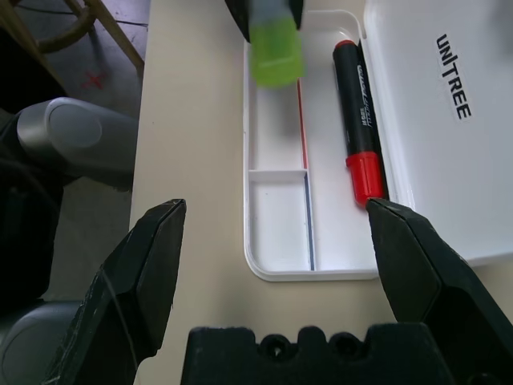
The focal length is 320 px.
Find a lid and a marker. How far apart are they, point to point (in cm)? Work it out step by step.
Lid: at (438, 55), depth: about 17.2 cm
Marker: at (362, 162), depth: about 19.1 cm
Gap across the image: about 6.8 cm
Depth gap = 19.1 - 17.2 = 1.9 cm
Total distance = sqrt(gap across the image^2 + depth gap^2) = sqrt(6.8^2 + 1.9^2) = 7.1 cm
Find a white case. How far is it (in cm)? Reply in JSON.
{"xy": [450, 170], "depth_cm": 15.7}
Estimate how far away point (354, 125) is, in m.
0.201
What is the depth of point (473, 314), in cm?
7.0
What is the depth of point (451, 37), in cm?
16.6
